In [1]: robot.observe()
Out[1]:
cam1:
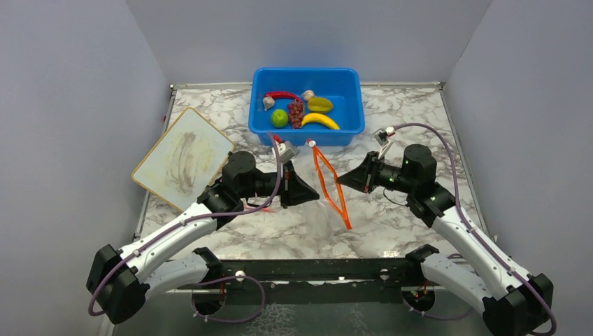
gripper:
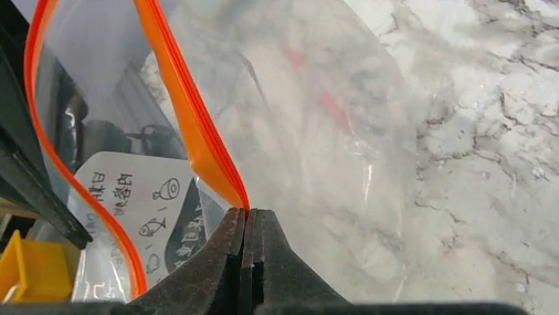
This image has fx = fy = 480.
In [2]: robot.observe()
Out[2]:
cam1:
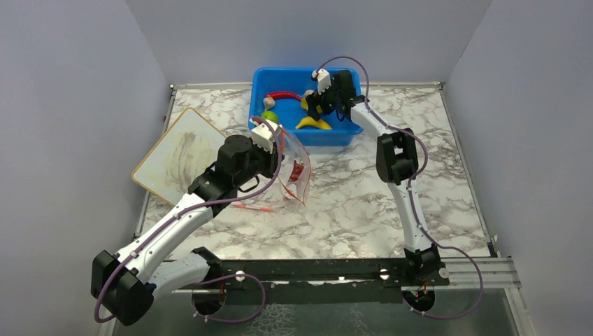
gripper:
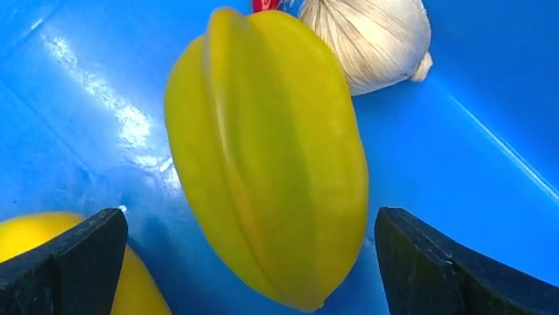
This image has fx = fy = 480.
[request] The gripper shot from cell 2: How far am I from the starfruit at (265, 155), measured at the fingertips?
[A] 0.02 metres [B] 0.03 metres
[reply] B
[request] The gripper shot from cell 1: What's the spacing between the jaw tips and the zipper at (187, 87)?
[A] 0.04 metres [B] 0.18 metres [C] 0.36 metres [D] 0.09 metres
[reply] A
